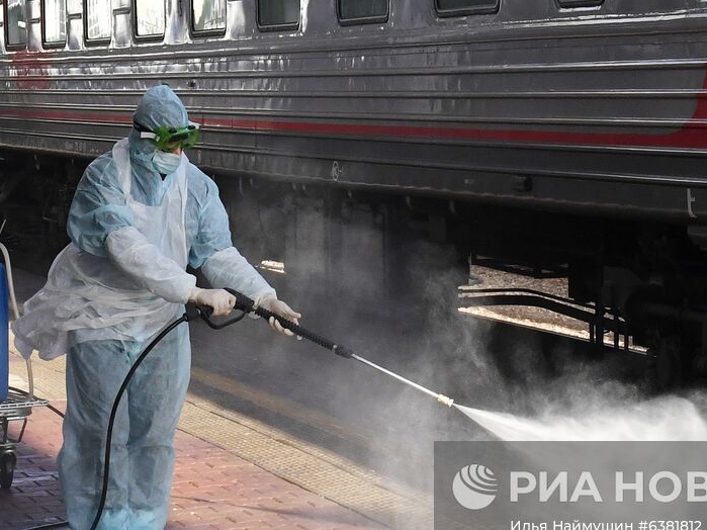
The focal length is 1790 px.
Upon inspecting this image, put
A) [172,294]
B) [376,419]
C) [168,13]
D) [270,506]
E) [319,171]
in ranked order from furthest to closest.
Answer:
[168,13]
[319,171]
[376,419]
[270,506]
[172,294]

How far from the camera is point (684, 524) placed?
6781mm

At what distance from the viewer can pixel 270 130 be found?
1140 centimetres

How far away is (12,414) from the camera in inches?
289

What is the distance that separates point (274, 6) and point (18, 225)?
8.40 metres

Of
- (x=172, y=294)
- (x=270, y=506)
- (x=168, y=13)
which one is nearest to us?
(x=172, y=294)

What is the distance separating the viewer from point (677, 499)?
23.1ft

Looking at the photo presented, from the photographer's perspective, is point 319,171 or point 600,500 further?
point 319,171

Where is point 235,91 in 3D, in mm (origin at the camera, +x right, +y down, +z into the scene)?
(-784, -1151, 11861)

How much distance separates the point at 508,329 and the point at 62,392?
256 cm

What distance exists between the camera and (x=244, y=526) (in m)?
6.77

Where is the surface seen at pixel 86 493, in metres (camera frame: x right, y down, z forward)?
(-0.91, 0.77, 6.15)

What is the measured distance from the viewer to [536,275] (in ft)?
32.6

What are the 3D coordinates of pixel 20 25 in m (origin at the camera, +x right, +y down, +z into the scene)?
(-2.99, -2.16, 16.17)

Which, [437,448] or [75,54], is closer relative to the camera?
[437,448]

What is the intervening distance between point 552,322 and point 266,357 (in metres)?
1.99

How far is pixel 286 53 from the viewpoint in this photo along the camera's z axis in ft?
36.2

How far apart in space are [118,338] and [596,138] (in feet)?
9.24

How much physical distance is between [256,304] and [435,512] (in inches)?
43.2

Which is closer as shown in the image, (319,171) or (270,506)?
(270,506)

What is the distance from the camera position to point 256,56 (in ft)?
37.7

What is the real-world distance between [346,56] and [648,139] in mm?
3078

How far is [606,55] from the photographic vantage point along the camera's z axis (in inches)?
311
